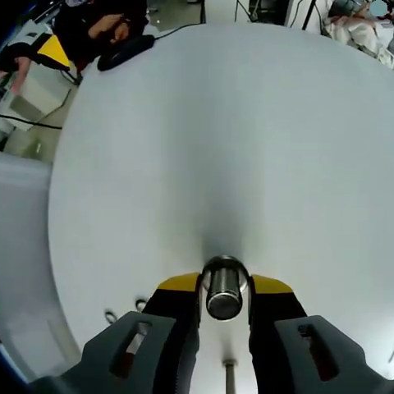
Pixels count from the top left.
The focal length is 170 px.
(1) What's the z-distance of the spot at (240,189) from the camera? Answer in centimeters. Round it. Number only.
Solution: 14
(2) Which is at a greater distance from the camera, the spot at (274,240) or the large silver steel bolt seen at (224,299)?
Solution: spot at (274,240)
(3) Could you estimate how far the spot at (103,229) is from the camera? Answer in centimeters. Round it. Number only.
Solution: 16
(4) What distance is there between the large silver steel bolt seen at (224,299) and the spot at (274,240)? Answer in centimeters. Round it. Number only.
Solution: 8
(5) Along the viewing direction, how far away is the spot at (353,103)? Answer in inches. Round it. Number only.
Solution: 5
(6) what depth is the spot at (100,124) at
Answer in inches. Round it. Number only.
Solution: 7
